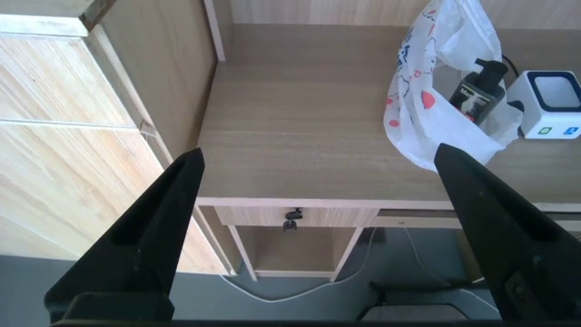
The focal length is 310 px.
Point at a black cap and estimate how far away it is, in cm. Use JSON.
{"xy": [495, 69], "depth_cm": 42.3}
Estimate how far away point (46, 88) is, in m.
0.339
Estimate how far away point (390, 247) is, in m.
1.110
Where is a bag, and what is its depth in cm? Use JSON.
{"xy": [437, 125], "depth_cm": 43.4}
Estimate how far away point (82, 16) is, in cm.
26.6
